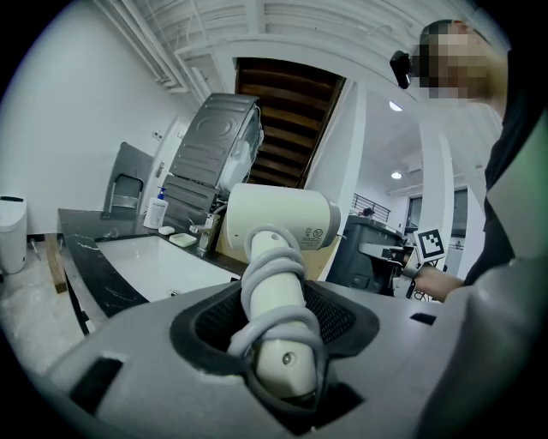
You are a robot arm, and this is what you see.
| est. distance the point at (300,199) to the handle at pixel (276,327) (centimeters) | 11.7 |
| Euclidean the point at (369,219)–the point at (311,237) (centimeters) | 98.8 |
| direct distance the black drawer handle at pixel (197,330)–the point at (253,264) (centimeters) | not visible |
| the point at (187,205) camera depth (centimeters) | 85.4 |
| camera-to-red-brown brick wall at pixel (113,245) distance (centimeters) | can't see any red-brown brick wall |
